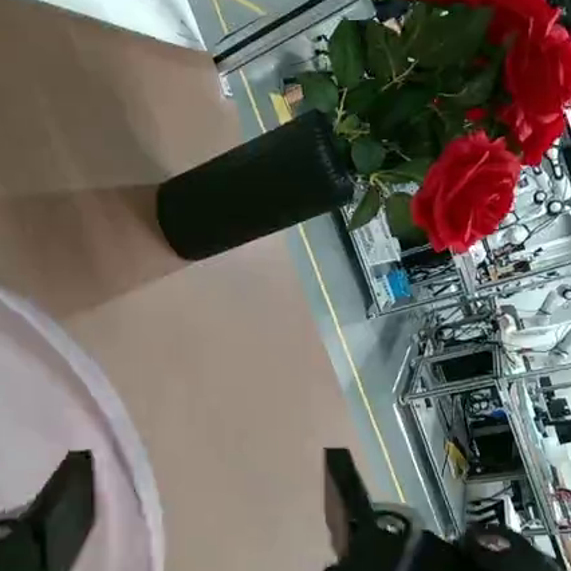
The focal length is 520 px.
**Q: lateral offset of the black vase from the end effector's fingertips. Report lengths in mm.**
19 to the right

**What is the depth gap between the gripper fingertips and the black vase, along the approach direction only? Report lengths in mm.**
355

